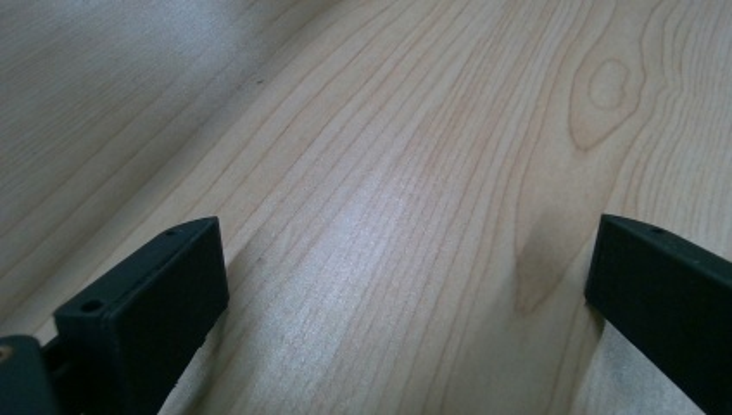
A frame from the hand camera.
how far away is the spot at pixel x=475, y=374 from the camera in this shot 0.104 metres.
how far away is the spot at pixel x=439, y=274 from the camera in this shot 0.116 metres.
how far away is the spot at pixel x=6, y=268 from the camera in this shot 0.112 metres.
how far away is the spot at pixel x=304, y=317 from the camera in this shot 0.110 metres.
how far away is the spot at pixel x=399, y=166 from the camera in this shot 0.132 metres.
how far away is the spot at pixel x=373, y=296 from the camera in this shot 0.113 metres.
